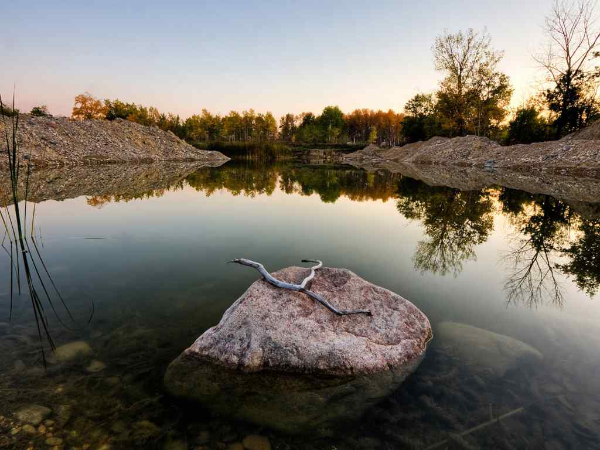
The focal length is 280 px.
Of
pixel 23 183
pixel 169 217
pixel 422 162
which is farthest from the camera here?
pixel 422 162

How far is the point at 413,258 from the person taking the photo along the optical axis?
681 centimetres

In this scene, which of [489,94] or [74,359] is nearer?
[74,359]

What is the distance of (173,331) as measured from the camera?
3953mm

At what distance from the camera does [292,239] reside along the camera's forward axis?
26.3ft

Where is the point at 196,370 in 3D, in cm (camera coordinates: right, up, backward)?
(-116, -163, -318)

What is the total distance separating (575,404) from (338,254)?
15.3 ft

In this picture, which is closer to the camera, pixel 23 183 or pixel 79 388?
pixel 79 388

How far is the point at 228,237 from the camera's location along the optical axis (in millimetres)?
8219

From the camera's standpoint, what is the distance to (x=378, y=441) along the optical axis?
246 centimetres

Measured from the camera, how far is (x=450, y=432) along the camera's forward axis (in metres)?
2.53

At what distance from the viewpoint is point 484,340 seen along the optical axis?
3836 mm

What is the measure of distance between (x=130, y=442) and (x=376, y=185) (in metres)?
20.0

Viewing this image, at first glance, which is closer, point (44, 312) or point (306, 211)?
point (44, 312)

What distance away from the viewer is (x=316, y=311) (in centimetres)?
386

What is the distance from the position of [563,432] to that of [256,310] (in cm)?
322

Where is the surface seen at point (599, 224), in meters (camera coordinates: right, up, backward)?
(9.48, 0.01, -8.96)

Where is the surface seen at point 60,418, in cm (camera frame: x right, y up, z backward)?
(-216, -174, -255)

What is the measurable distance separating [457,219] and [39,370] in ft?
36.5

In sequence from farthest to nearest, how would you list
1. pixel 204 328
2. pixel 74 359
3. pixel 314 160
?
pixel 314 160 > pixel 204 328 > pixel 74 359

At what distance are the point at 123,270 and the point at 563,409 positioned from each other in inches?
271

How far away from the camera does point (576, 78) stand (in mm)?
30703

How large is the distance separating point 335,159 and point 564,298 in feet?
237
